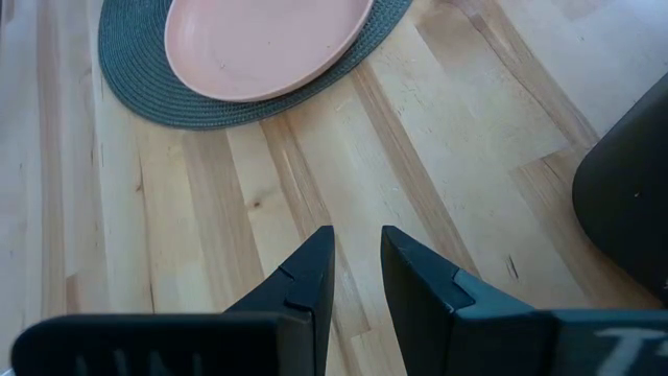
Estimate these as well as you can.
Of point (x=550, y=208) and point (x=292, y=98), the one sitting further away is point (x=292, y=98).
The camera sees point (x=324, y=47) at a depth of 0.27 meters.
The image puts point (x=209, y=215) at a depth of 0.26 meters.
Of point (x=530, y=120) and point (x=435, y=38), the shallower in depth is point (x=530, y=120).
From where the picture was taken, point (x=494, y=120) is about 0.22 meters away.
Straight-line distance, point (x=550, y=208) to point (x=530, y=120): 0.06 meters.
